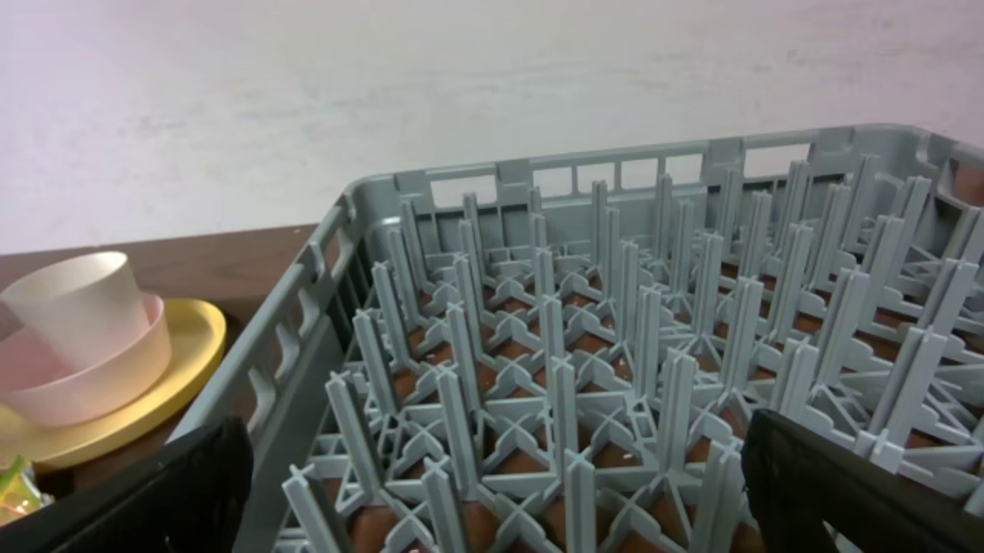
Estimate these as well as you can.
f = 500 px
Q: I need to center on the yellow plate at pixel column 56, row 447. Shift left or right? Return JSON.
A: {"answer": "left"}
Q: What depth does the camera see the yellow plate at in metres? Return JSON.
A: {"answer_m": 0.328}
